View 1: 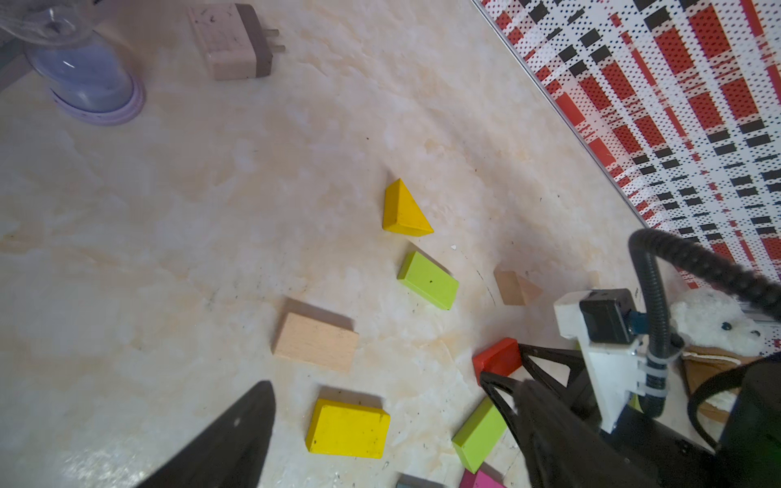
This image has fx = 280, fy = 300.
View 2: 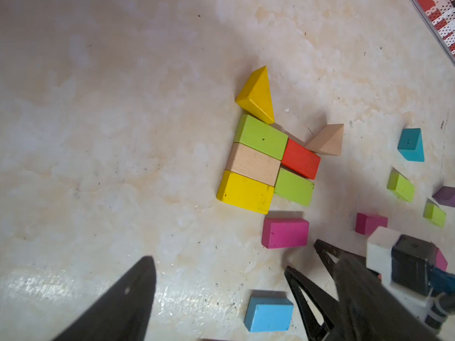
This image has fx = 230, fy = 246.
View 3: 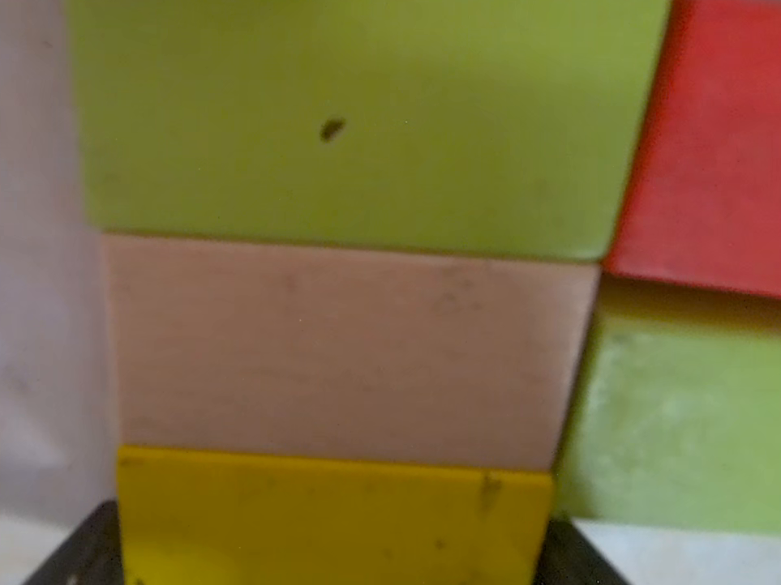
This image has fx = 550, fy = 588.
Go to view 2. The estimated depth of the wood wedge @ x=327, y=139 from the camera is 28.8 cm.
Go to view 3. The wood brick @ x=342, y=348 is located 4.5 cm from the end effector's fingertips.
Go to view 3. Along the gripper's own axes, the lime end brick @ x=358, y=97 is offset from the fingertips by 0.4 cm right, 7.3 cm up and 0.6 cm back.
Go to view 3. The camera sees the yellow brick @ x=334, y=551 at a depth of 7.8 cm.
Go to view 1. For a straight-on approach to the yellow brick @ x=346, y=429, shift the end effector 3.6 cm left and 12.6 cm down.
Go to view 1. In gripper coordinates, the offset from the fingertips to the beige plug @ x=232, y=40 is 11.6 cm left, 11.9 cm up and 17.3 cm forward.
